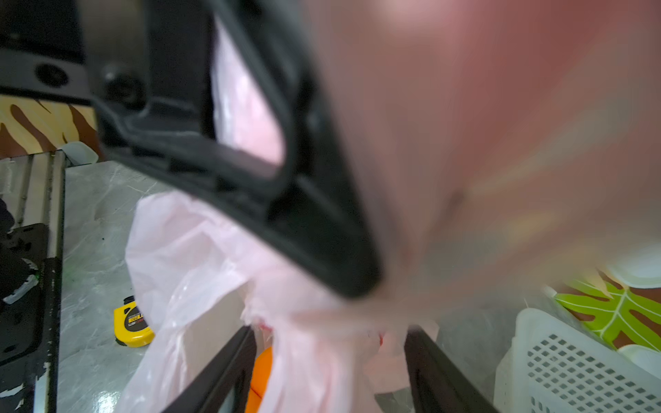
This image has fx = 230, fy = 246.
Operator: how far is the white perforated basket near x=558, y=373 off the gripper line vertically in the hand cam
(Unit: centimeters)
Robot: down by 24.3
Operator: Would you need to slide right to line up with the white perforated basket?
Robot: Yes.
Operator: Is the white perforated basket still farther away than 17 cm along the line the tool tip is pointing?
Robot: No.
